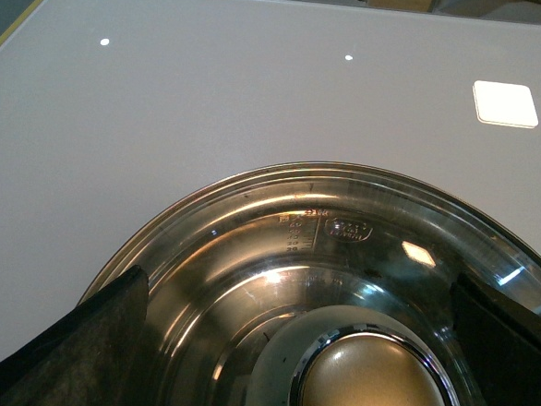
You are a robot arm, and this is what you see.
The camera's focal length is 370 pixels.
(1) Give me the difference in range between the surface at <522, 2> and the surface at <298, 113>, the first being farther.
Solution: 25.4 inches more distance.
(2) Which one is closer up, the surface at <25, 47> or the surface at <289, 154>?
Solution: Closer: the surface at <289, 154>
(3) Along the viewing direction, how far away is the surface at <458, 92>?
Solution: Roughly 17.9 inches.
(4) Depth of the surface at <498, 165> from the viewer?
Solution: Roughly 15.5 inches.
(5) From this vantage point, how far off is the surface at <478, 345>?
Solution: That's 3.5 inches.
